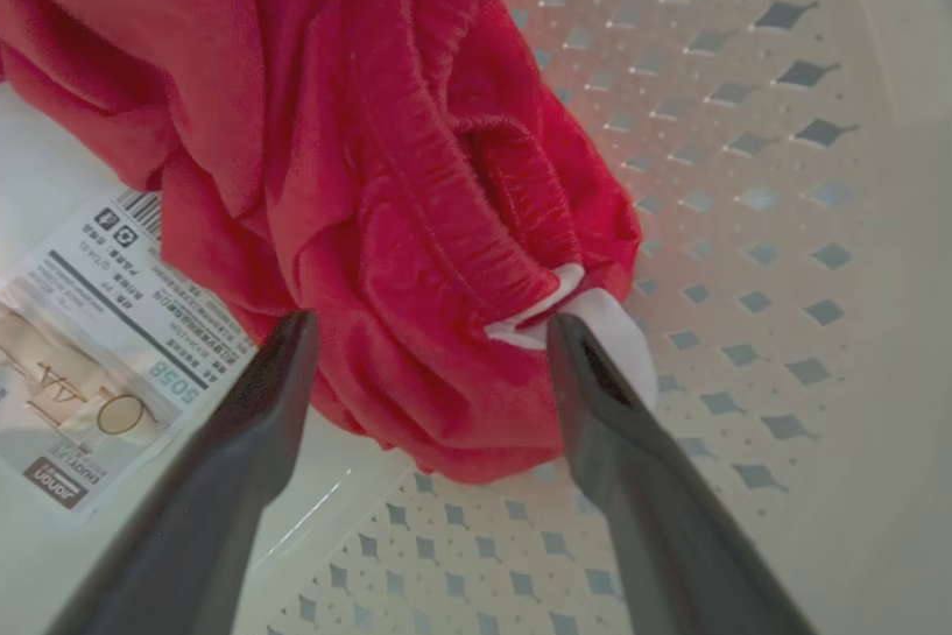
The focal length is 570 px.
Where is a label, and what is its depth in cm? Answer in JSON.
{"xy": [71, 371], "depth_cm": 15.8}
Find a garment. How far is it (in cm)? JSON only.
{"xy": [268, 44], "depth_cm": 11.3}
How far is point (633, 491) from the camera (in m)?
0.07
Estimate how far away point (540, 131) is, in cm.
15.1
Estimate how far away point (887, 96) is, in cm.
10.0
